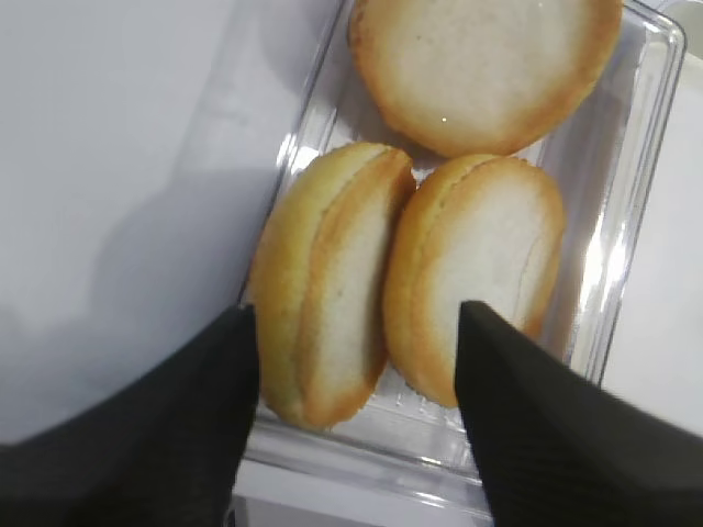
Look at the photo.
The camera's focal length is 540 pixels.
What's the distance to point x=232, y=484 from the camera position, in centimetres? Point x=232, y=484 is at a depth of 10.2 cm.
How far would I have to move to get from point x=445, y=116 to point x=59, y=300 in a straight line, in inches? Point x=445, y=116 and point x=59, y=300 are 6.4 in apart.
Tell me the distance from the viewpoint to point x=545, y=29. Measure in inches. Relative to the camera, point x=545, y=29 sits at a depth of 7.8 in.
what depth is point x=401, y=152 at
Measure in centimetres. The camera sees point x=401, y=152 at a depth of 17.8 cm.
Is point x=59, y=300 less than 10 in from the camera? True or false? True.
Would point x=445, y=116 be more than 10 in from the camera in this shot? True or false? False.
